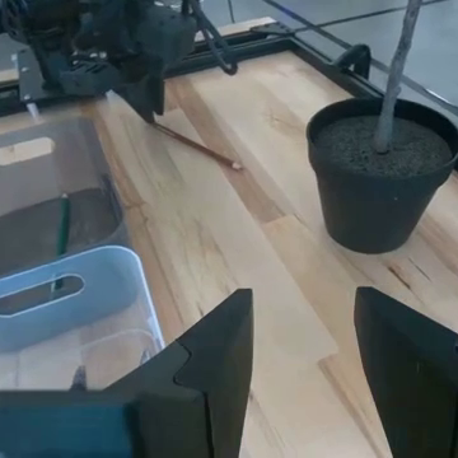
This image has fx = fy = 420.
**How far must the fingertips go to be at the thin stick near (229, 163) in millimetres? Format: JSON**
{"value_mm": 383}

